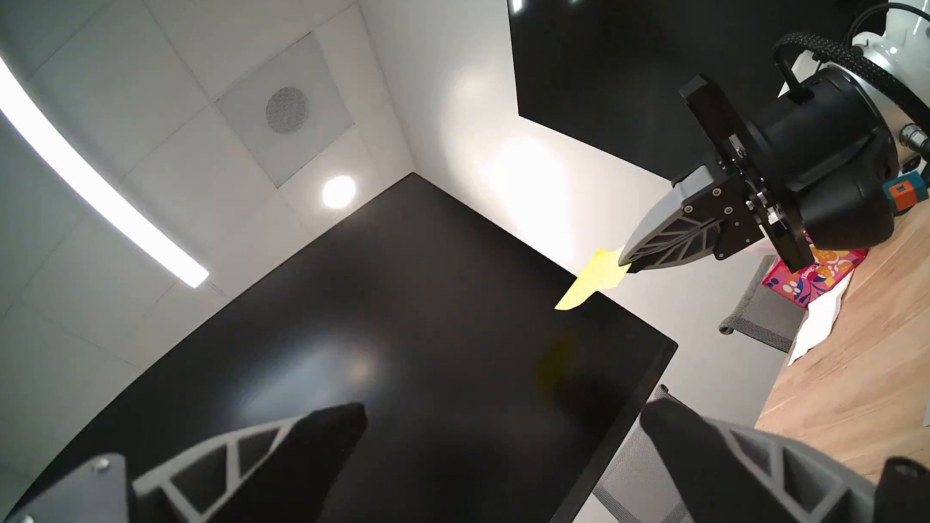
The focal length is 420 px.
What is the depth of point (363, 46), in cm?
207.9
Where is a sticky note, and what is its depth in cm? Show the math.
Location: (601, 272)
Opposite edges: (578, 305), (621, 249)
Size in pixels = sqrt((621 - 578)**2 + (305 - 249)**2) = 71 px
True size ~ 5.1 cm
Distance = focal length * true size / size in pixels = 420 * 5.1 / 71 = 30.2 cm
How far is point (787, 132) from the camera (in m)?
0.199
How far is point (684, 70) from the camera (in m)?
1.088
